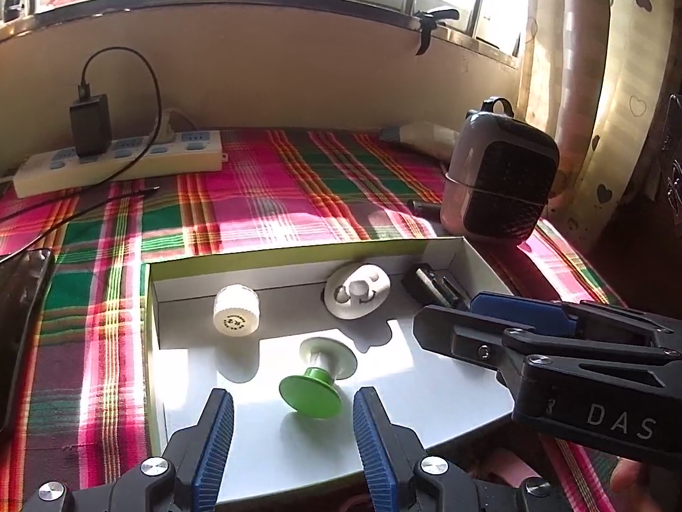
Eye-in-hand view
1. For the small white roll, is its width over 10 mm?
A) No
B) Yes
B
2. Which has the lower depth value, the shallow white box or the small heater?
A) the shallow white box
B) the small heater
A
3. From where the camera stands, is the small white roll or the power strip closer?
A) the power strip
B) the small white roll
B
4. Looking at this photo, what's the depth of the white round hook holder?
A) 229 mm
B) 105 mm
C) 155 mm
A
5. Guess how far the green-and-white suction knob is from the lens.
A) 165 mm
B) 750 mm
C) 352 mm
D) 78 mm
A
